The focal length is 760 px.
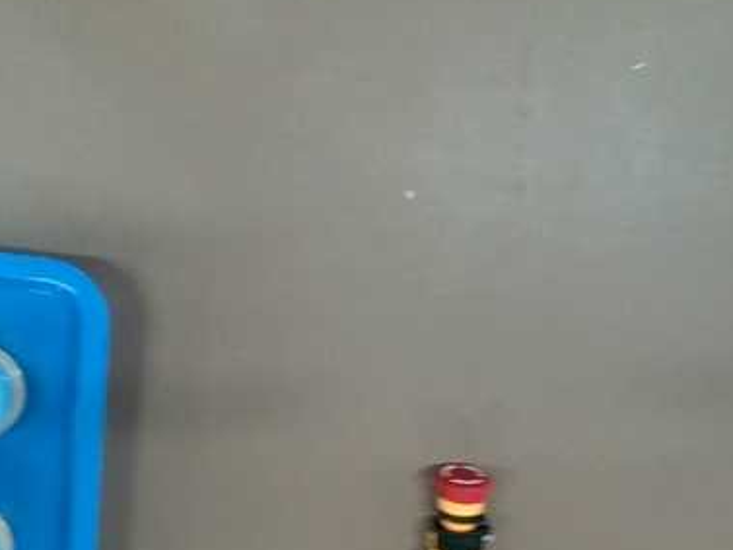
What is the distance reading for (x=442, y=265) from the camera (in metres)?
0.493

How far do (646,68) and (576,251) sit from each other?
0.123 m

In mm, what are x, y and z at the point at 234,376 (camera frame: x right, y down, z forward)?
(-86, 67, 490)

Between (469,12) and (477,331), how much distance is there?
0.200 meters

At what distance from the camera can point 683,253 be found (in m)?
0.505

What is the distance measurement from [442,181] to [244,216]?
127 millimetres

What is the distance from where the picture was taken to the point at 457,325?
1.633 feet

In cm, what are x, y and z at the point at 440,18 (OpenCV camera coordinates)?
(4.5, -15.6, 47.7)

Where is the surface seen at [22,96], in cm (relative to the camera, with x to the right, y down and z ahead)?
(-20.6, -10.6, 46.2)

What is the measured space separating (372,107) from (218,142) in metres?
0.097

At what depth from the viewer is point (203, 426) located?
49.2 cm

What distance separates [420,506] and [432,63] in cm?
29.2

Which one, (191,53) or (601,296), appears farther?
(601,296)

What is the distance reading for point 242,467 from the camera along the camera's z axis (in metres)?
0.497

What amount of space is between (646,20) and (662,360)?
222 mm

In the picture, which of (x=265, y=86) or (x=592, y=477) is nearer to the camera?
(x=265, y=86)

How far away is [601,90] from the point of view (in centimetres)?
48.9

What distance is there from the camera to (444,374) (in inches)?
19.72

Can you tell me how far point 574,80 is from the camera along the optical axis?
48.7 cm

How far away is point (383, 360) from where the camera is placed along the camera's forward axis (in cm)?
49.7

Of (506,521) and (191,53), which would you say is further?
(506,521)
